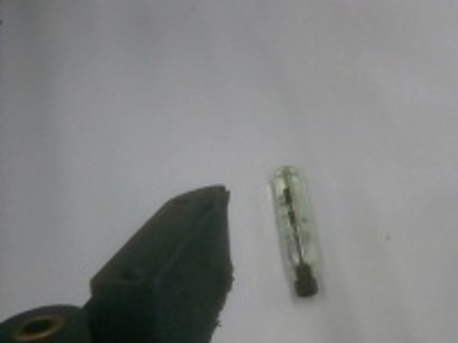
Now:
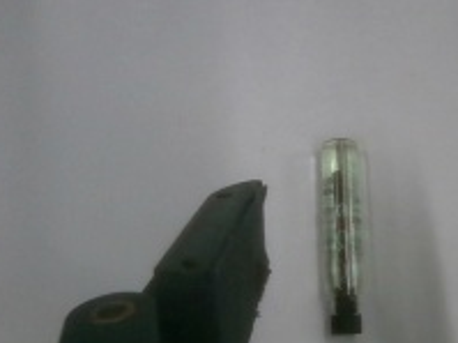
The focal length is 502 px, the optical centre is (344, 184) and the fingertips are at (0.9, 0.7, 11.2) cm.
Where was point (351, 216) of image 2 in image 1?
[300, 217]
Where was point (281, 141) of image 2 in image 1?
[244, 177]
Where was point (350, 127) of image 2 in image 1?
[292, 162]
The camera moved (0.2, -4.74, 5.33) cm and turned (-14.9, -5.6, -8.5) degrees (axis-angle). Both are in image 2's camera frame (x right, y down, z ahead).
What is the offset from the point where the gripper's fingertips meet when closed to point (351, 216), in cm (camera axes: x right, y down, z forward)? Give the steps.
Match in image 1: (300, 217)
Lens distortion: small
Corrected for the turn = (300, 217) rotated by (14.9, 5.6, 8.5) degrees = (354, 82)
Disparity in y = 82 - 216 = -134 px
Pixels from centre = 82 - 184 = -102 px
Depth = (focal length * move down - pixels from centre * move ahead) / disparity = (502 * (-4.74) - (-102) * 5.33) / (-134) = (-2379.48 - (-543.66)) / (-134) = -1835.82 / (-134) = 13.7 cm
Right of the camera = (x - centre x) * depth / focal length = (351 - 344) * 13.7 / 502 = 0.2 cm
Down from the camera = (y - centre y) * depth / focal length = (216 - 184) * 13.7 / 502 = 0.9 cm
From the fingertips = (right, down, depth) - fingertips = (0.2, 0.9, 13.7) - (0.9, 0.7, 11.2) = (-0.7, 0.2, 2.5) cm
Would closing now pinch that exact spot? no
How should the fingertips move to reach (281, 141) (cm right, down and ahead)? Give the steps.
Match in image 1: (244, 177)
Lens distortion: small
Corrected for the turn = (244, 177) rotated by (14.9, 5.6, 8.5) degrees = (303, 33)
Disparity in y = 33 - 141 = -108 px
Pixels from centre = 33 - 184 = -151 px
Depth = (focal length * move down - pixels from centre * move ahead) / disparity = (502 * (-4.74) - (-151) * 5.33) / (-108) = (-2379.48 - (-804.83)) / (-108) = -1574.65 / (-108) = 14.6 cm
Right of the camera = (x - centre x) * depth / focal length = (281 - 344) * 14.6 / 502 = -1.8 cm
Down from the camera = (y - centre y) * depth / focal length = (141 - 184) * 14.6 / 502 = -1.3 cm
From the fingertips = (right, down, depth) - fingertips = (-1.8, -1.3, 14.6) - (0.9, 0.7, 11.2) = (-2.7, -2.0, 3.4) cm
Would closing now pinch that exact spot? no
